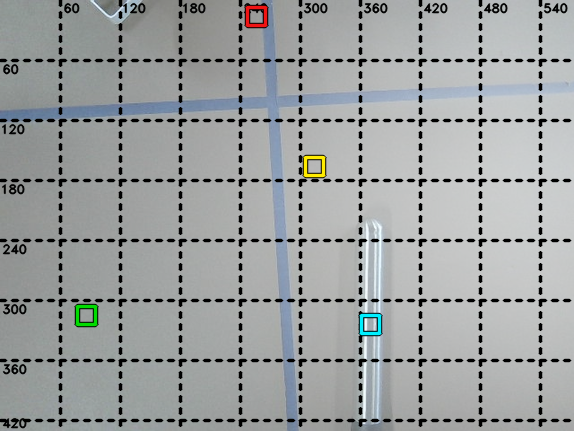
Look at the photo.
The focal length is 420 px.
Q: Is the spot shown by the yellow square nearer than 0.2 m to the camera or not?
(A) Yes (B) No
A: B
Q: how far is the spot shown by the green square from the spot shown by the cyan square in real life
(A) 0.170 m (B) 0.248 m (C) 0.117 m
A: B
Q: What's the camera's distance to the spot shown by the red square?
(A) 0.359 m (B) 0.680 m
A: A
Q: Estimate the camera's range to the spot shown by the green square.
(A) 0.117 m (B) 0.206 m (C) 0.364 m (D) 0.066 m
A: C
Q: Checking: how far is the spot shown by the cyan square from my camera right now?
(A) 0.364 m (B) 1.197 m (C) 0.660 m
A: A
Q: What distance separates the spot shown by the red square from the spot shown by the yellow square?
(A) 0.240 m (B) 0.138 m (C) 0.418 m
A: B
